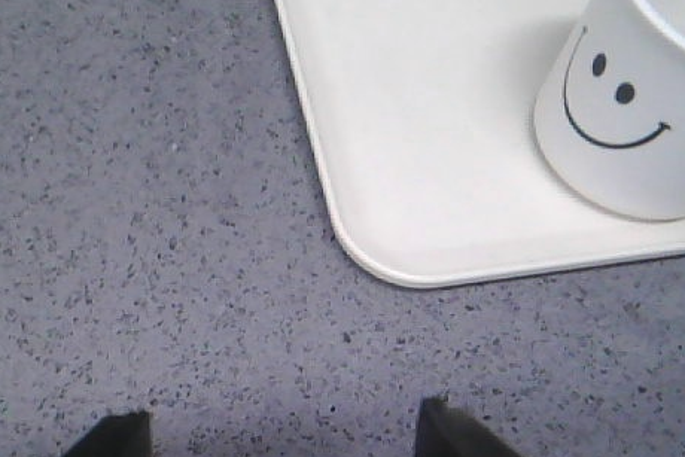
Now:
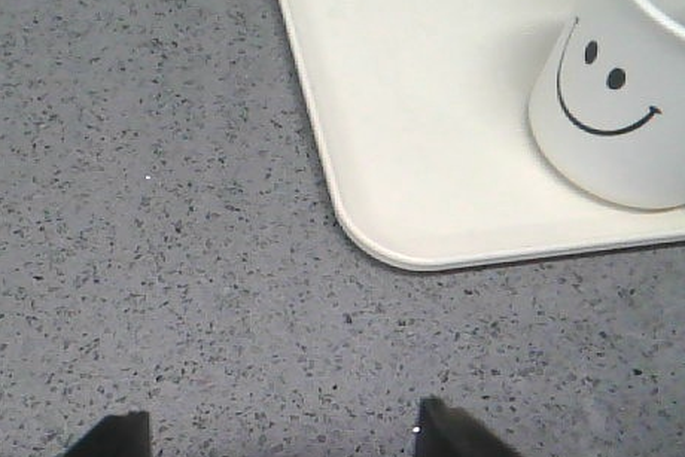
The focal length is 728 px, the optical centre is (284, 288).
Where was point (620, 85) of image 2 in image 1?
[629, 100]
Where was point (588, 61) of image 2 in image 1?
[596, 74]
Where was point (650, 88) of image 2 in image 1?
[660, 104]
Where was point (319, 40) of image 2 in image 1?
[316, 43]
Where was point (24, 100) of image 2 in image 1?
[12, 112]
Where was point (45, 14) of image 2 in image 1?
[32, 18]
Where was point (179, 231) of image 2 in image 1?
[173, 248]
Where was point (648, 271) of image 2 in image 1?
[654, 284]
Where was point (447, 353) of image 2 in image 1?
[447, 372]
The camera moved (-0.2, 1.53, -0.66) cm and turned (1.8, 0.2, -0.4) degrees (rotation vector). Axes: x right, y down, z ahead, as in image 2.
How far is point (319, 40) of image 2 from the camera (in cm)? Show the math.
Match in image 1: (316, 43)
Lens distortion: small
Without the rotation = (316, 43) rotated by (-1.8, -0.2, 0.4) degrees = (315, 68)
Shift in y = 68 - 40 = 28 px
Pixels from centre = 68 - 288 = -220 px
Depth = (focal length * move down - pixels from centre * move ahead) / shift = (728 * 1.53 - (-220) * (-0.66)) / 28 = (1113.84 - 145.2) / 28 = 968.64 / 28 = 34.6 cm
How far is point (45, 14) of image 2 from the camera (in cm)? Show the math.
Match in image 1: (32, 18)
Lens distortion: small
Without the rotation = (32, 18) rotated by (-1.8, -0.2, 0.4) degrees = (34, 42)
Shift in y = 42 - 14 = 28 px
Pixels from centre = 42 - 288 = -246 px
Depth = (focal length * move down - pixels from centre * move ahead) / shift = (728 * 1.53 - (-246) * (-0.66)) / 28 = (1113.84 - 162.36) / 28 = 951.48 / 28 = 34.0 cm
